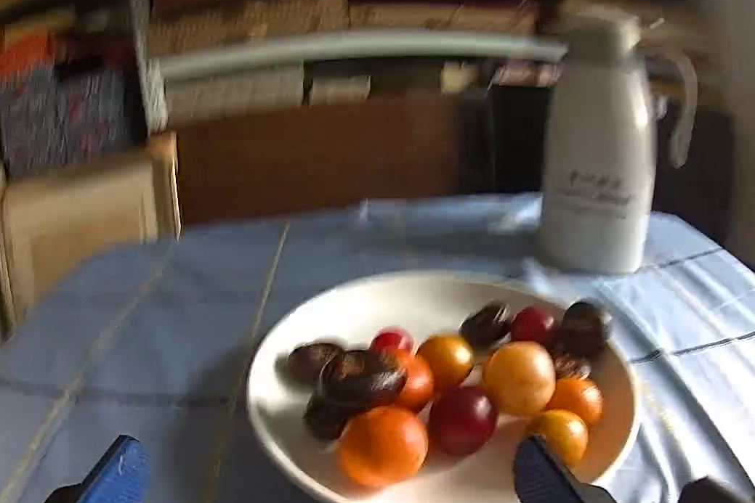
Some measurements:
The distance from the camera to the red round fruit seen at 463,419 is 0.233 metres.
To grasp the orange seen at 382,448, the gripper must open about 0.047 metres.
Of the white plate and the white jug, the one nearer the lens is the white plate.
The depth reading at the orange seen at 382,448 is 0.212 metres.
